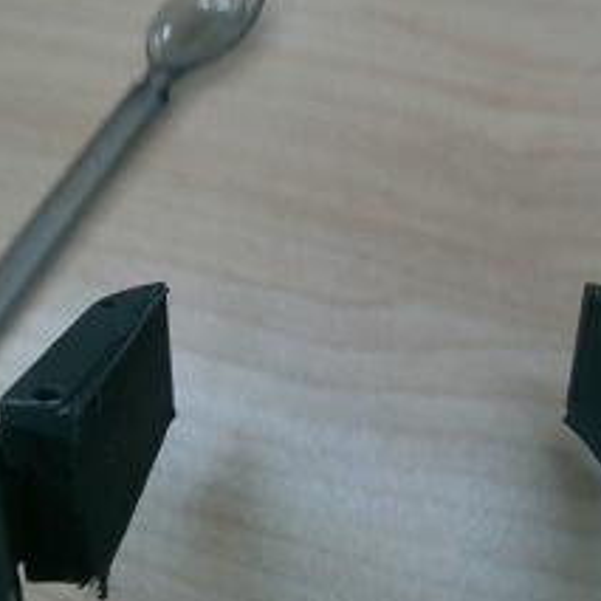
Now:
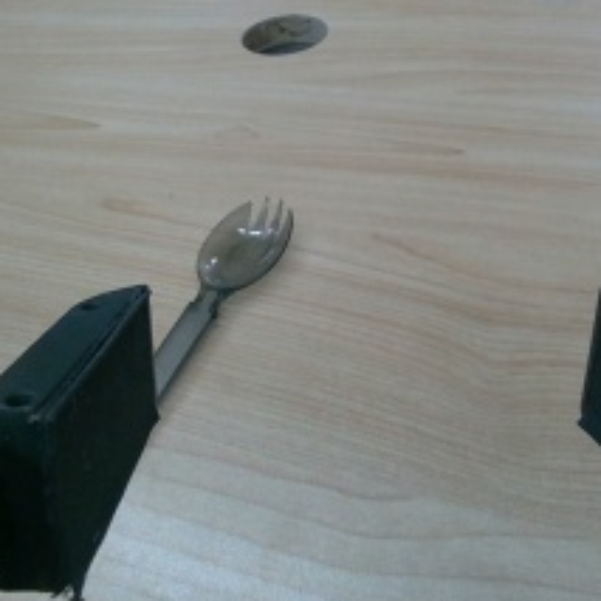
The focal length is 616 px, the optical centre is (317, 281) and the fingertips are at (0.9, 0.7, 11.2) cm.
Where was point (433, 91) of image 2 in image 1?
out of view
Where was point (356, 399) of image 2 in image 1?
[334, 193]
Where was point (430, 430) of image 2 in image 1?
[423, 227]
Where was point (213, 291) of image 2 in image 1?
[164, 70]
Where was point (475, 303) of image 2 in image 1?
[489, 86]
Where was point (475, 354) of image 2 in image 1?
[486, 141]
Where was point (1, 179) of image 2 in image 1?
out of view
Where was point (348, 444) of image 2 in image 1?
[321, 244]
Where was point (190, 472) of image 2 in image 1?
[126, 274]
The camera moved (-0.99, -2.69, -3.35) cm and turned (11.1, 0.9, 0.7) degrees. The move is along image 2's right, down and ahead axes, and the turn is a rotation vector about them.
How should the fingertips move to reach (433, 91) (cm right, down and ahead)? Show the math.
Same point in image 1: out of view, so can't triangulate
Depth by eye: about 28.8 cm
Right of the camera = (x - centre x) * depth / focal length = (433 - 317) * 28.8 / 616 = 5.4 cm
Down from the camera = (y - centre y) * depth / focal length = (91 - 281) * 28.8 / 616 = -8.9 cm
From the fingertips = (right, down, depth) - fingertips = (5.4, -8.9, 28.8) - (0.9, 0.7, 11.2) = (4.5, -9.6, 17.6) cm
Between the fingers? no
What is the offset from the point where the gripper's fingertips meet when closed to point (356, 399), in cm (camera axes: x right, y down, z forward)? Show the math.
Same point in image 1: (334, 193)
Lens distortion: small
Without the rotation = (334, 193) rotated by (-11.1, -0.9, -0.7) degrees = (324, 313)
Disparity in y = 313 - 399 = -86 px
Pixels from centre = 313 - 281 = 32 px
Depth = (focal length * move down - pixels from centre * move ahead) / disparity = (616 * (-2.69) - 32 * (-3.35)) / (-86) = (-1657.04 - (-107.2)) / (-86) = -1549.84 / (-86) = 18.0 cm
Right of the camera = (x - centre x) * depth / focal length = (356 - 317) * 18.0 / 616 = 1.1 cm
Down from the camera = (y - centre y) * depth / focal length = (399 - 281) * 18.0 / 616 = 3.4 cm
From the fingertips = (right, down, depth) - fingertips = (1.1, 3.4, 18.0) - (0.9, 0.7, 11.2) = (0.2, 2.7, 6.8) cm
Between the fingers? no
